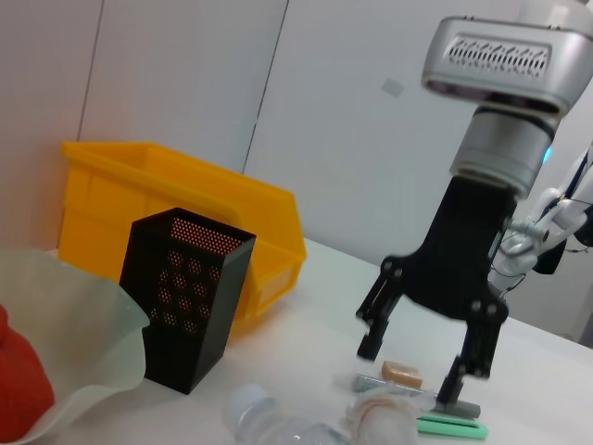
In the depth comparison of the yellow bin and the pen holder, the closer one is the pen holder.
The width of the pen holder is 9.3 cm.
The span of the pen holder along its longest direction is 13.1 cm.
